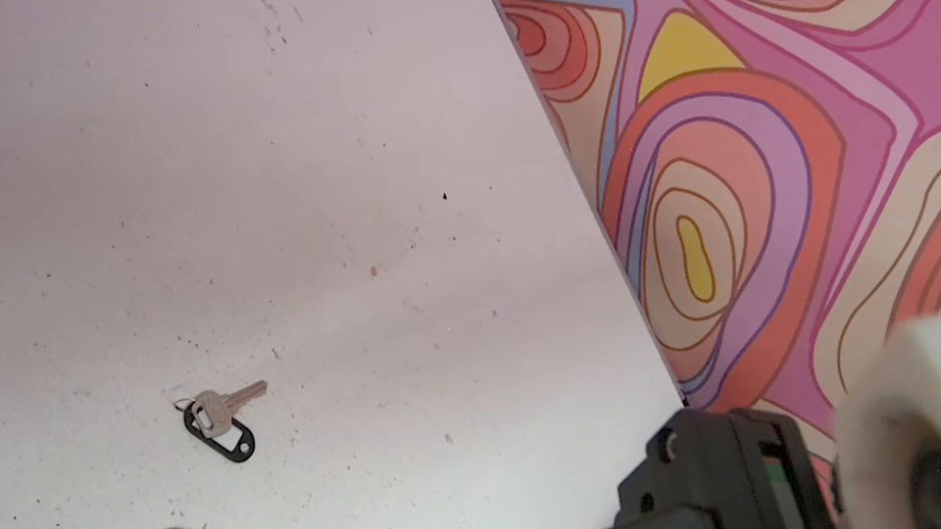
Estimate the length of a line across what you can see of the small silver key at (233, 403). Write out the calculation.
Physical span ≈ 4.7 cm
Opposite edges: (196, 420), (265, 390)
Span in pixels = √((265 - 196)² + (420 - 390)²) = 75 px
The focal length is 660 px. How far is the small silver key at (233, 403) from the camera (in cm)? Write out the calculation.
Distance = focal length × physical span / span in pixels = 660 × 4.7 / 75 = 41.4 cm
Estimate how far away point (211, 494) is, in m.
0.399
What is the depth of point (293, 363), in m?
0.460
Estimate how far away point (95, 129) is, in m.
0.429
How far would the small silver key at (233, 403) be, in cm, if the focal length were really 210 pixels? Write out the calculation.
Distance = focal length × physical span / span in pixels = 210 × 4.7 / 75 = 13.2 cm
